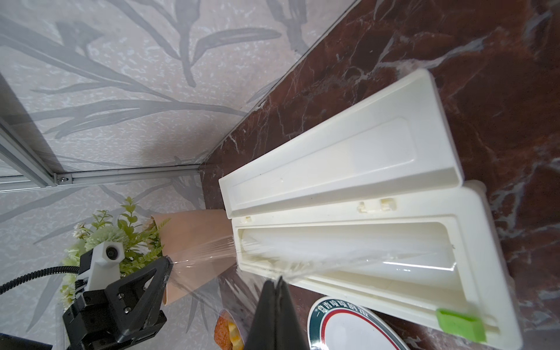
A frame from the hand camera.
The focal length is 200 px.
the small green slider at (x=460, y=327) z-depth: 12.6 cm
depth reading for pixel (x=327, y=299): 29.1 cm
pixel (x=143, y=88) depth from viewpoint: 32.4 cm
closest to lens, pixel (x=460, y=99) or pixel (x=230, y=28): pixel (x=460, y=99)
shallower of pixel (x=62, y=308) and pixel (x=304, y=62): pixel (x=304, y=62)
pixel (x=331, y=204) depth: 19.9 cm
